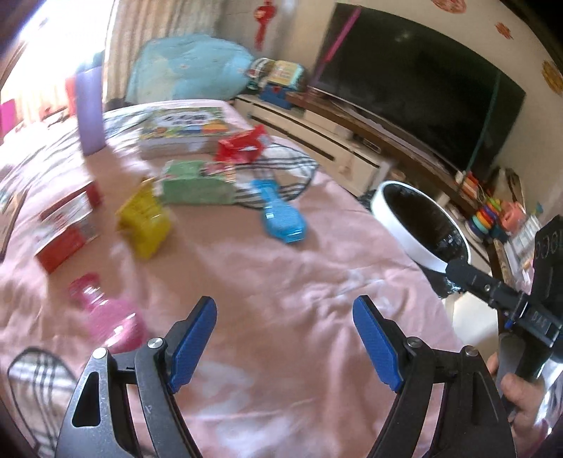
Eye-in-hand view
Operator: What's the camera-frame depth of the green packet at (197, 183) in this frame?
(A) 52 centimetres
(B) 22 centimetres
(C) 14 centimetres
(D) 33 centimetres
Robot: B
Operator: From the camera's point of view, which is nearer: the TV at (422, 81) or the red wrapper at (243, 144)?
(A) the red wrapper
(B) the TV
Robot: A
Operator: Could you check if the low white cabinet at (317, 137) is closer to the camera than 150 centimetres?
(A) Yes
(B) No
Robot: A
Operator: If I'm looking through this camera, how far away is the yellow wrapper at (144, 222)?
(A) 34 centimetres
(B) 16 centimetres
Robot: B
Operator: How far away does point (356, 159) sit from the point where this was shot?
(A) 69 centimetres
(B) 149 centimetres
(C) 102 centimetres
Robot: C
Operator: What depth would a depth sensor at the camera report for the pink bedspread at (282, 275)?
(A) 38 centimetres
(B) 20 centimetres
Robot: B
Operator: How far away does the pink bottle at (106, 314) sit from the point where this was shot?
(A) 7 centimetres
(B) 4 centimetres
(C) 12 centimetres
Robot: C
